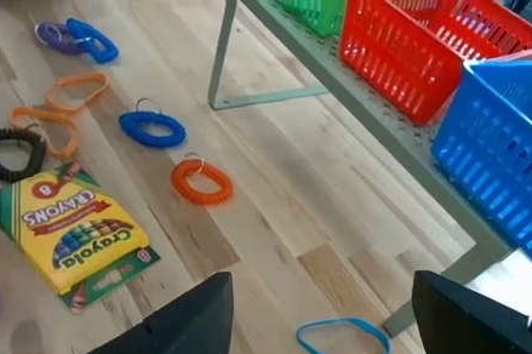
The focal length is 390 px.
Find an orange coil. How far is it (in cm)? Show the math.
Location: (190, 167)
Endpoints: (174, 168), (229, 198)
Apparent span = sqrt((229 - 174)^2 + (198 - 168)^2) = 63 px
Real span ≈ 5.8 cm
Distance from the camera = focal length * real span / apparent span = 390 * 5.8 / 63 = 35.9 cm
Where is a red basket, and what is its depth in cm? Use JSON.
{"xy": [408, 41], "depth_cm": 25.0}
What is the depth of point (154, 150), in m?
0.374
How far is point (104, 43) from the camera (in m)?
0.438
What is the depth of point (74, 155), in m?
0.341
